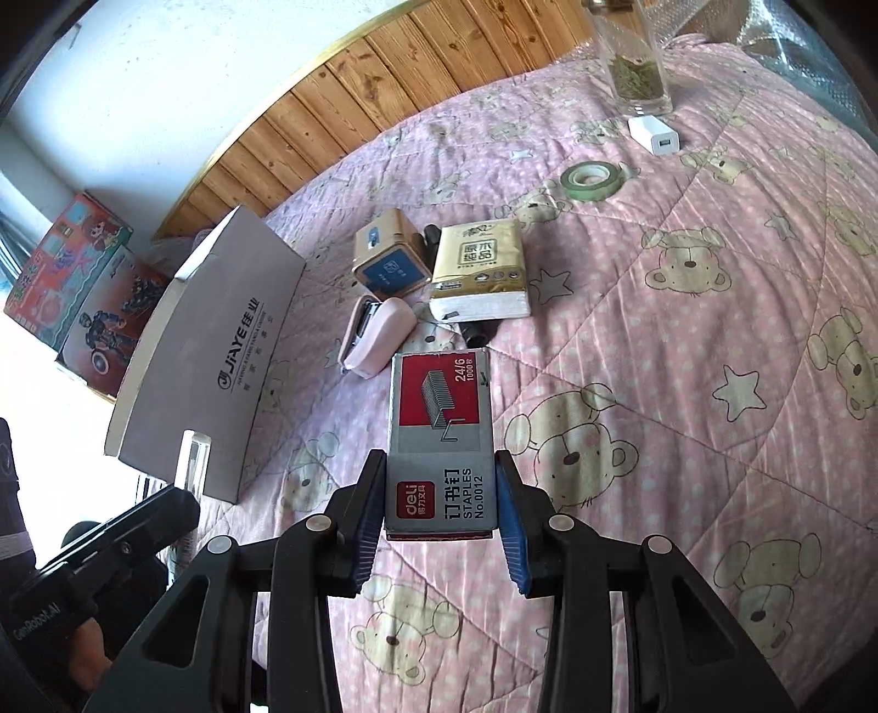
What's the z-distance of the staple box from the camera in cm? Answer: 11.7
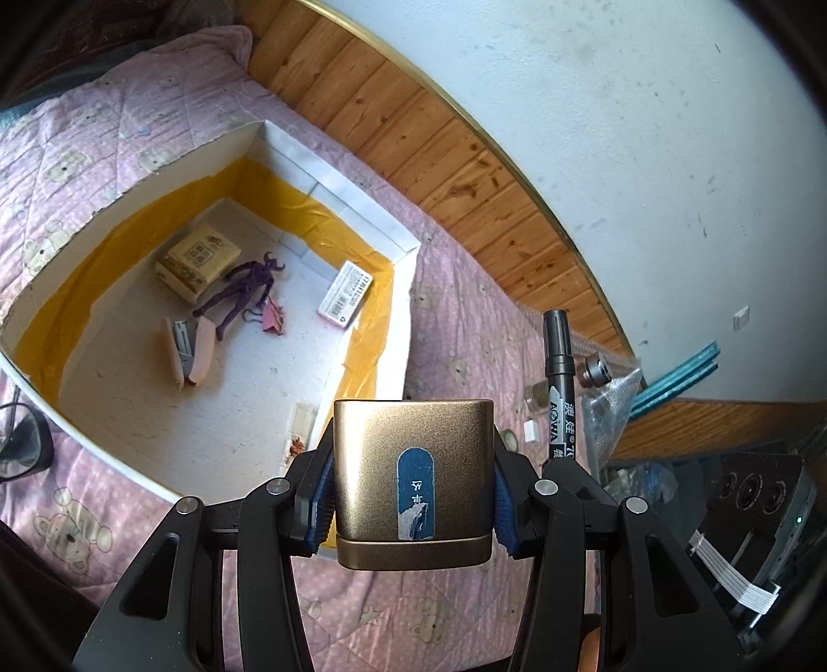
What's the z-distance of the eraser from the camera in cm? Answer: 35.2
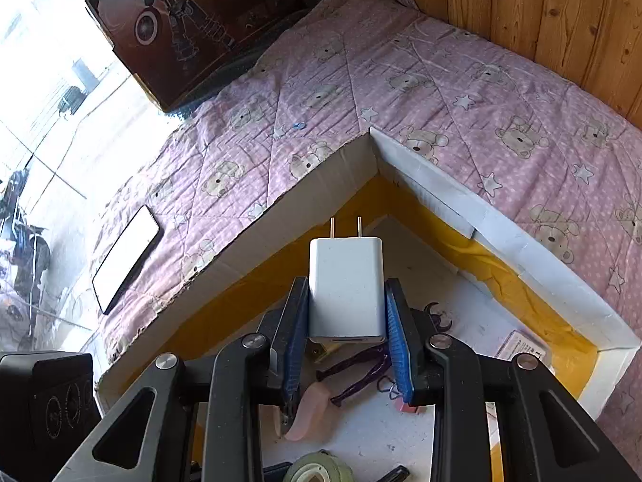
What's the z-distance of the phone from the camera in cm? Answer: 34.4
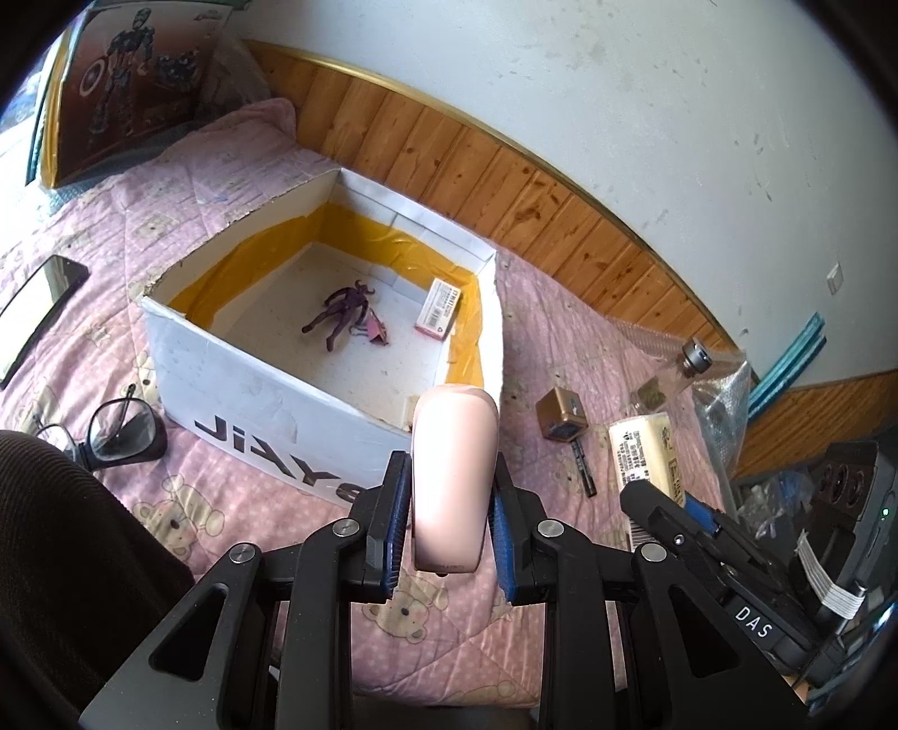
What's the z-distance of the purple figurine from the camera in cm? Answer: 36.9
